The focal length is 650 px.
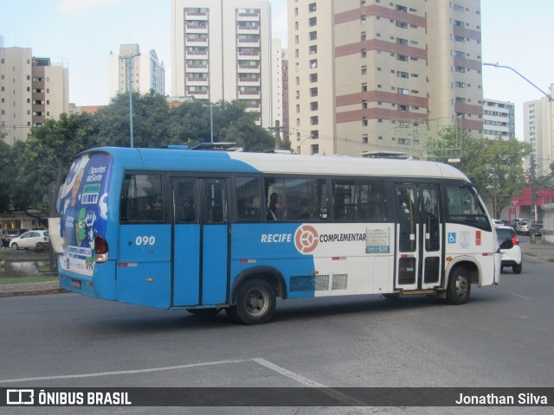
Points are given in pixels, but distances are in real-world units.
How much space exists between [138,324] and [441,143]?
5519 cm

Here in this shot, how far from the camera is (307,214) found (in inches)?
470

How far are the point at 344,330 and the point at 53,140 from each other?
37091mm

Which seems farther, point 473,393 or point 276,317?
point 276,317

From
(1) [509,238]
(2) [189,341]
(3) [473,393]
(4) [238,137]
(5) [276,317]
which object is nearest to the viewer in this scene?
(3) [473,393]

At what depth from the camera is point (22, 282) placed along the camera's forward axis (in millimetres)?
19766

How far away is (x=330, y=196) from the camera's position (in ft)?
40.0

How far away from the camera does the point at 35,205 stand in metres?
53.8

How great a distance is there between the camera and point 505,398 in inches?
268

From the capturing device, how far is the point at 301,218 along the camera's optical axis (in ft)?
38.9

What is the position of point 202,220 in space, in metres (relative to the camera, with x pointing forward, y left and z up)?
(10.82, 1.25, -0.22)

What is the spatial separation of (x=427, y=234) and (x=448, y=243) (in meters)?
0.70

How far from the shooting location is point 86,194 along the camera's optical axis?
10539 mm

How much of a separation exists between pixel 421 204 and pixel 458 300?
235 cm

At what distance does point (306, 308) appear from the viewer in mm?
13867

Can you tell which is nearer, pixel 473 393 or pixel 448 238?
pixel 473 393

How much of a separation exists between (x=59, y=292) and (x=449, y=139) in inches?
2060

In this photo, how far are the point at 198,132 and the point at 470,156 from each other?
34.9m

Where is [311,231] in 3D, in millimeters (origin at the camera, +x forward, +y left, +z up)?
(11883, -629, -438)

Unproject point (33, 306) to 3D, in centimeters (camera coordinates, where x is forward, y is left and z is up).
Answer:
(1421, 536, -218)

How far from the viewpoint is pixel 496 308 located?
13.7 meters

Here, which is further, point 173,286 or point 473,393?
point 173,286

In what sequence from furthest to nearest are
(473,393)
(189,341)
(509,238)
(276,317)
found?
1. (509,238)
2. (276,317)
3. (189,341)
4. (473,393)
